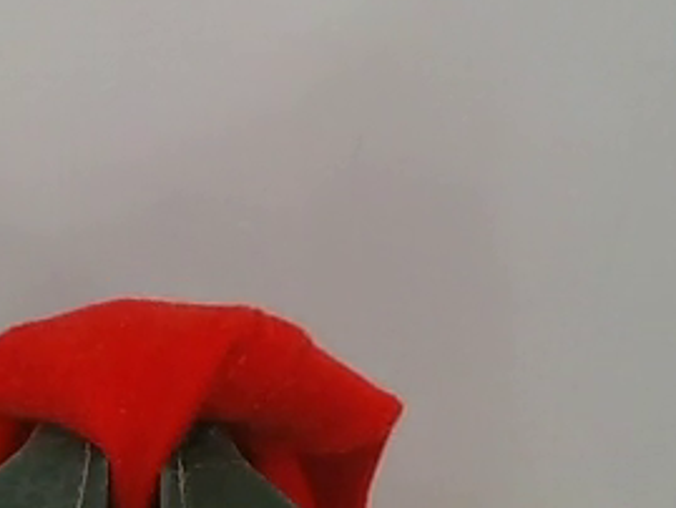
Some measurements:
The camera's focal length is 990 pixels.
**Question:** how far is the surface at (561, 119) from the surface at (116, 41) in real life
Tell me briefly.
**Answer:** Straight line: 15.2 centimetres.

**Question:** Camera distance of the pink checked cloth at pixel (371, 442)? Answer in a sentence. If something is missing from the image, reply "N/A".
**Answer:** N/A

